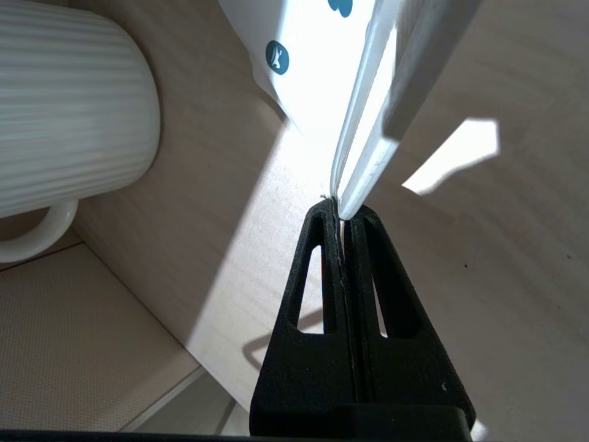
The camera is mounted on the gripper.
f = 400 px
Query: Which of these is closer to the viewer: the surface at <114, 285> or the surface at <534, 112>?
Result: The surface at <534, 112> is the nearer one.
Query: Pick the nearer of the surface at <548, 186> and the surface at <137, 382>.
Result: Going with the surface at <548, 186>.
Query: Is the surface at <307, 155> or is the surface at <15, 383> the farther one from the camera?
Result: The surface at <15, 383> is more distant.
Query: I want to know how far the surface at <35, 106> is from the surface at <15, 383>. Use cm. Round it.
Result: Approximately 15 cm.
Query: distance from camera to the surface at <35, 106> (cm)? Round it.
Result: It's 15 cm away.
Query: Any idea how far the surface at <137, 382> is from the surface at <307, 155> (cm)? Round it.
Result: Approximately 17 cm.
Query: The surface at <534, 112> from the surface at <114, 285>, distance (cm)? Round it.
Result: That's roughly 26 cm.
